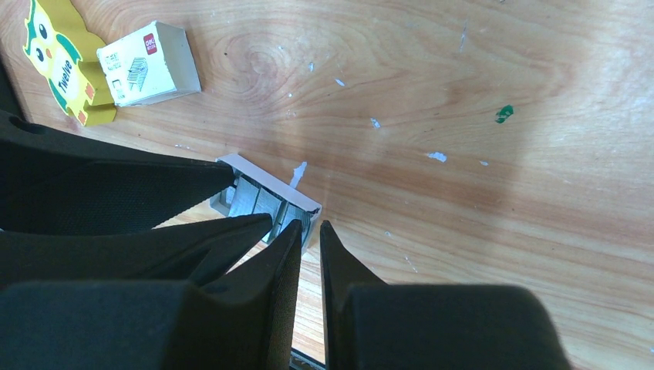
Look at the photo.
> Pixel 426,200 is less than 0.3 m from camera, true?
yes
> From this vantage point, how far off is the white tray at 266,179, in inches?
In camera coordinates, the white tray at 266,179 has a depth of 6.3 in.
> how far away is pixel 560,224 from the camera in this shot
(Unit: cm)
Along the camera's viewing axis, pixel 560,224 is 10.7 cm out.
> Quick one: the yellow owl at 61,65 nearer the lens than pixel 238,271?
no
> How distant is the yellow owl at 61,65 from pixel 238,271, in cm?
Taking depth into account, pixel 238,271 and the yellow owl at 61,65 are 19.9 cm apart.
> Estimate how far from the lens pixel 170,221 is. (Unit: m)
Pixel 170,221 sits 0.223 m from the camera.
